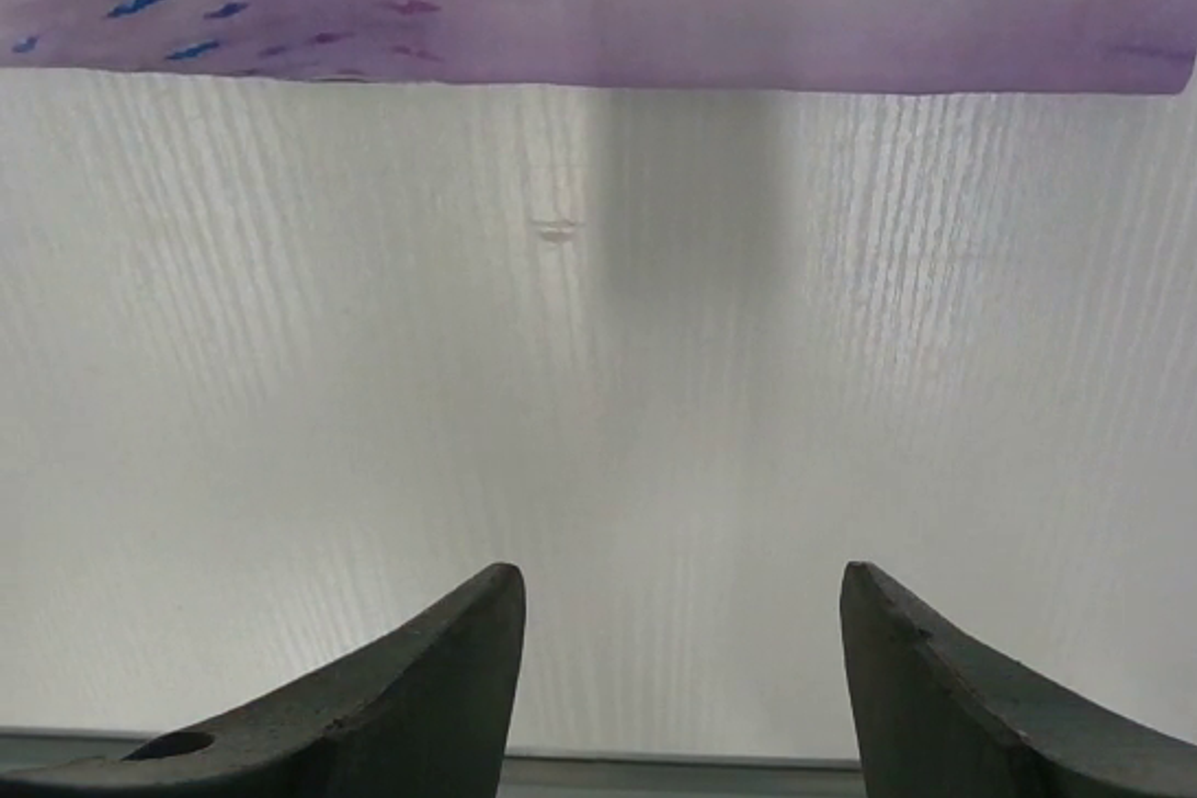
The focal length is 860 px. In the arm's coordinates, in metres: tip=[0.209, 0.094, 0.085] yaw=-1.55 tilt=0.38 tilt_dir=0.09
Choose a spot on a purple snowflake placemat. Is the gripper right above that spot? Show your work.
Purple snowflake placemat: at (792, 7)
Spot straight below the gripper: (691, 397)
Gap right in the image ≈ 0.019 m
Gap up in the image ≈ 0.088 m
Image right, in the arm's axes = (cos(yaw), sin(yaw)) = (cos(-1.55), sin(-1.55)) = (0.021, -1.000)
Image up, in the arm's axes = (-sin(yaw), cos(yaw)) = (1.000, 0.021)
Move = gap right · image right + gap up · image up = 0.019 · (0.021, -1.000) + 0.088 · (1.000, 0.021) = (0.088, -0.017) m
Goal = tip + move = (0.209, 0.094) + (0.088, -0.017) = (0.297, 0.077) m
Distance to move = √(0.088² + (-0.017)²) = 0.090 m
Lined up (within 0.02 m)? 0.090 ≥ 0.02, so no
